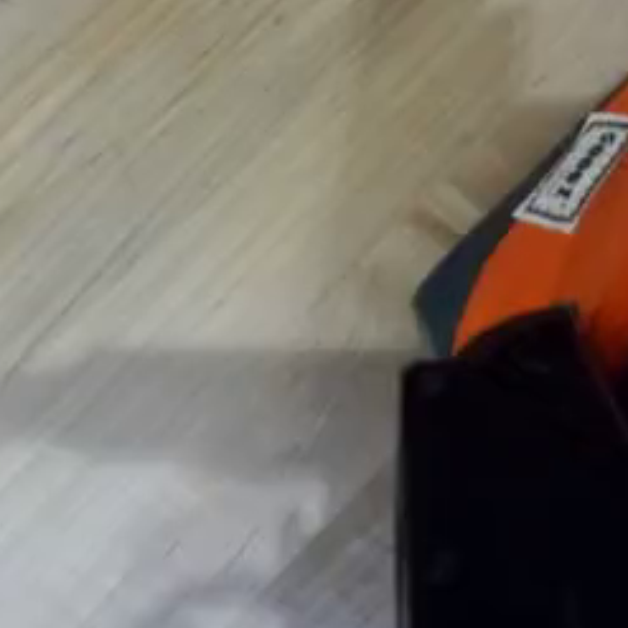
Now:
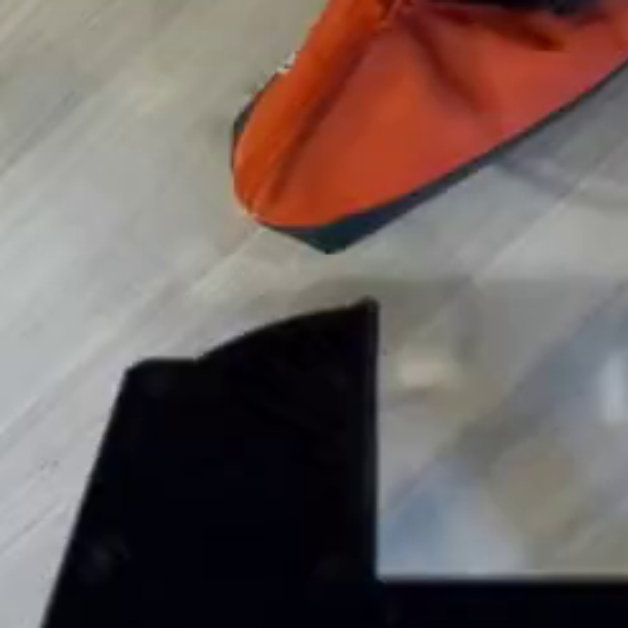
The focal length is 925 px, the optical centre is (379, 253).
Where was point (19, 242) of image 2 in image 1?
[52, 484]
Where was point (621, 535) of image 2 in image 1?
out of view
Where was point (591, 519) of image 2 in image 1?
out of view
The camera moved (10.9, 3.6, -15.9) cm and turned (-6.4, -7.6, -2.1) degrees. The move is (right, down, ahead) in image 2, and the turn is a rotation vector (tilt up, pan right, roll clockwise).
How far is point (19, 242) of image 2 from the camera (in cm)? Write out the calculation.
Same point in image 1: (52, 484)
Lens distortion: small
With the camera's turn undone = (52, 484) rotated by (6.4, 7.6, 2.1) degrees = (184, 361)
Shift in x = 184 − 19 = 165 px
Pixels from centre = 184 − 379 = -195 px
Depth = (focal length × move right − pixels from centre × move ahead) ÷ shift = (925 × 10.9 − (-195) × (-15.9)) ÷ 165 = (10082.5 − 3100.5) ÷ 165 = 6982 ÷ 165 = 42.3 cm
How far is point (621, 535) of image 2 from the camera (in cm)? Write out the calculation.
Same point in image 1: out of view, so can't triangulate
Depth by eye ≈ 40.1 cm
